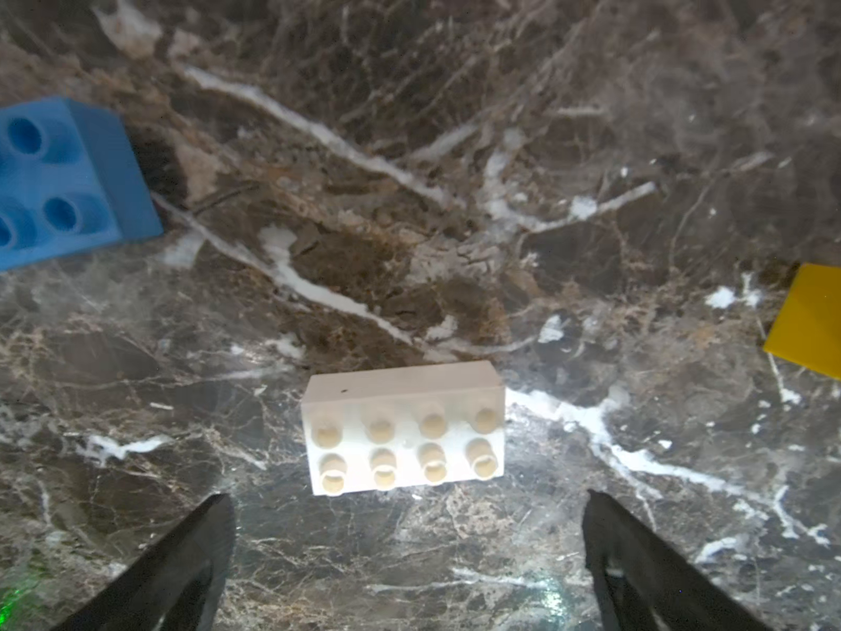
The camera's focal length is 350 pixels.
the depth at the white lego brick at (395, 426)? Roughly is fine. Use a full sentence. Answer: The white lego brick at (395, 426) lies at roughly 0.11 meters from the camera.
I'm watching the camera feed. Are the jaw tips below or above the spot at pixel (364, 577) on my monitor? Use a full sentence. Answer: In the image, the jaw tips are above the spot at pixel (364, 577).
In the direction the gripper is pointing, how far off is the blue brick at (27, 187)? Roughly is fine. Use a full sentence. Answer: The gripper's remaining advance to be level with the blue brick at (27, 187) is 0.03 meters.
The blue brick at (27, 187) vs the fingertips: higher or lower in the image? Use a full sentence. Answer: The blue brick at (27, 187) is higher in the image.
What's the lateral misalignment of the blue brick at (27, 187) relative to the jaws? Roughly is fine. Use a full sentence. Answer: The TCP must translate sideways to align with the blue brick at (27, 187), by 0.09 meters to the left.
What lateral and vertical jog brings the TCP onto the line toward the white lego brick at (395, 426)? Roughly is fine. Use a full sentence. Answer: You point straight at the white lego brick at (395, 426) after moving 0.00 meters to the left and 0.01 meters up.
